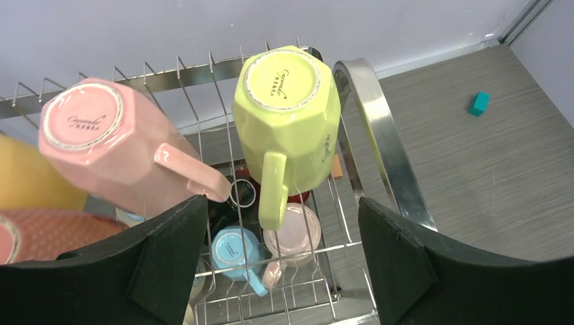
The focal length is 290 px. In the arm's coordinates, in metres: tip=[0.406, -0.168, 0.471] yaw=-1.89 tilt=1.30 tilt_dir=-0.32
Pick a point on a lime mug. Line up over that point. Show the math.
Lime mug: pixel (288, 112)
Where the gripper would land: (287, 264)
Offset right in the image ≈ 0.003 m
Offset up in the image ≈ 0.054 m
Image right, in the arm's axes = (cos(yaw), sin(yaw)) = (cos(-1.89), sin(-1.89)) = (-0.314, -0.949)
Image up, in the arm's axes = (-sin(yaw), cos(yaw)) = (0.949, -0.314)
Move = offset right × image right + offset up × image up = 0.003 × (-0.314, -0.949) + 0.054 × (0.949, -0.314) = (0.050, -0.020) m
Goal = tip + move = (0.406, -0.168) + (0.050, -0.020) = (0.456, -0.188) m
Distance to move = √(0.050² + (-0.020)²) = 0.054 m
Lined up already (within 0.02 m)? 0.054 ≥ 0.02, so no
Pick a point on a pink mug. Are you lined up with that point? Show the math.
Pink mug: pixel (101, 139)
Where the gripper would land: (287, 264)
Offset right in the image ≈ -0.106 m
Offset up in the image ≈ 0.039 m
Image right, in the arm's axes = (cos(yaw), sin(yaw)) = (cos(-1.89), sin(-1.89)) = (-0.314, -0.949)
Image up, in the arm's axes = (-sin(yaw), cos(yaw)) = (0.949, -0.314)
Move = offset right × image right + offset up × image up = -0.106 × (-0.314, -0.949) + 0.039 × (0.949, -0.314) = (0.070, 0.088) m
Goal = tip + move = (0.406, -0.168) + (0.070, 0.088) = (0.476, -0.080) m
Distance to move = √(0.070² + 0.088²) = 0.112 m
Lined up (within 0.02 m)? 0.112 ≥ 0.02, so no
